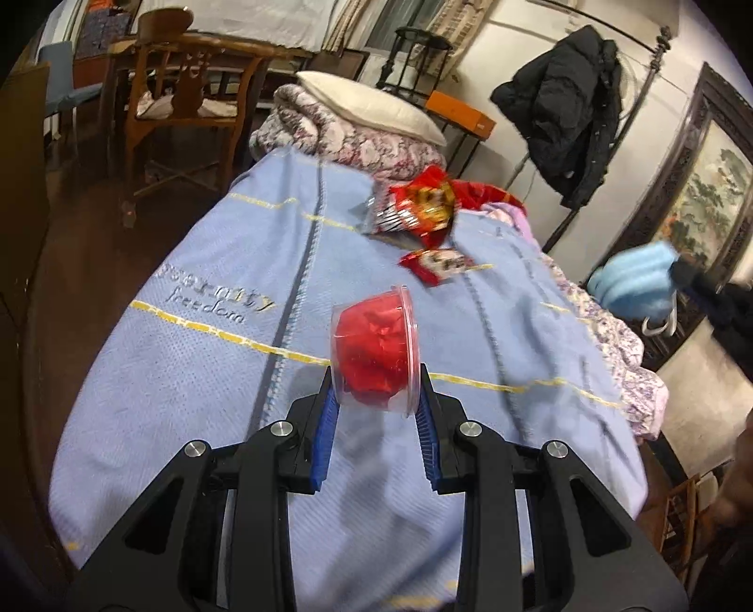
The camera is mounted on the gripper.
In image coordinates, must the white pillow near (354, 100) move up or down to reach the blue cloth near (375, 540)? down
Is a finger opening of 0.08 m wide enough for the red cup? Yes
To reach where the blue cloth near (375, 540) sits, must the white pillow near (354, 100) move closer to the camera or farther from the camera? closer
Hey, how would you shift the white pillow near (354, 100) so it ends up where the red cup near (375, 332) is? Use the camera's left/right, up/down and forward/back. Use metres. Positive means right and down and forward. [+0.085, +0.737, -0.766]
